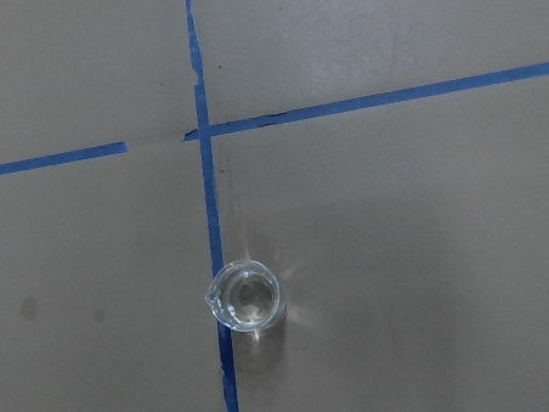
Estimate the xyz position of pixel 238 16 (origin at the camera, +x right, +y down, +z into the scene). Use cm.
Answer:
(-3.2, -17.0, 50.3)

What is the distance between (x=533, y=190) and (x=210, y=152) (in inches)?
10.19

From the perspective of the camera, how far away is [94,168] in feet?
1.61

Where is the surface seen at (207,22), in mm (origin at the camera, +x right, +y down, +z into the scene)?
(-61, -166, 506)

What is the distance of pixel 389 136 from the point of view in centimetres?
46.2

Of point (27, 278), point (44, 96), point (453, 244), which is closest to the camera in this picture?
point (453, 244)

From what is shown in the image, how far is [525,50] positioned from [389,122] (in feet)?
0.40

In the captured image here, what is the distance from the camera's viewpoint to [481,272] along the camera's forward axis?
430 mm

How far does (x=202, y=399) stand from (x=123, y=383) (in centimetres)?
6.7

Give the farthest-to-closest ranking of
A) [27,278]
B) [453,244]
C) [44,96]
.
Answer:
1. [44,96]
2. [27,278]
3. [453,244]

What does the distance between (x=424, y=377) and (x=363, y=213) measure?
13.1cm

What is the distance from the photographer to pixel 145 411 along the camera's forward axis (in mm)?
441

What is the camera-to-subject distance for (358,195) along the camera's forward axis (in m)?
0.46

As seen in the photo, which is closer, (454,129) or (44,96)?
(454,129)

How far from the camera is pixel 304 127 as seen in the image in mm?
473

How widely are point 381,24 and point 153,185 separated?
23.9 cm

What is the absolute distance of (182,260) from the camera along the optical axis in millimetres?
463

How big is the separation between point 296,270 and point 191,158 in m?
0.13

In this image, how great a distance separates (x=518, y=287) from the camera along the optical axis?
0.42m

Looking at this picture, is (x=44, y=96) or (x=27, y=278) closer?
(x=27, y=278)

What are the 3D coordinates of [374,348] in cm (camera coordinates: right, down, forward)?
(7.6, 10.8, 42.9)

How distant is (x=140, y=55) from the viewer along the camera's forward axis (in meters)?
0.51
